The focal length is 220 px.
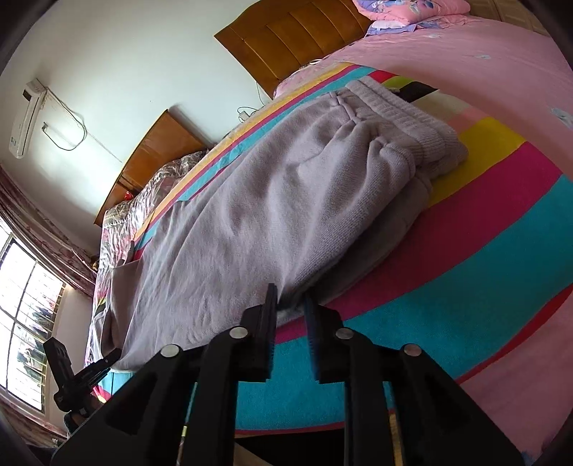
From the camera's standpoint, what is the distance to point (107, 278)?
1350 mm

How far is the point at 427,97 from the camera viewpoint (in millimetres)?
176

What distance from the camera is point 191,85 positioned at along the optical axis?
1.23 m

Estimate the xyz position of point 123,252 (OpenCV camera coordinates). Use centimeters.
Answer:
(-135.8, 15.0, 146.9)

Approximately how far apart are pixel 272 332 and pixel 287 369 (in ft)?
0.21

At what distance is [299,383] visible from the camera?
113mm

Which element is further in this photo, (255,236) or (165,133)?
(165,133)

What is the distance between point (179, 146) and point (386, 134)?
1767 mm

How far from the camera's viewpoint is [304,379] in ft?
0.37

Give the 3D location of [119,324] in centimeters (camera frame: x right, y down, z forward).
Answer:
(-32.7, 17.7, 31.2)

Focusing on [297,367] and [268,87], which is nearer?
[297,367]

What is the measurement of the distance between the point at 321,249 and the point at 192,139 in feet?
5.68

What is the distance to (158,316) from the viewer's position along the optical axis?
0.23 m

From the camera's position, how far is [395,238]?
0.12 m

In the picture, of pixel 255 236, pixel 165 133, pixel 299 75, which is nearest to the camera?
pixel 255 236

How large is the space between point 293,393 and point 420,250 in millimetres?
117

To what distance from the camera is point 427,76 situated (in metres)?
0.20

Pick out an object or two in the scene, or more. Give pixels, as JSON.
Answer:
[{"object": "pink sheet", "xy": [466, 53]}]
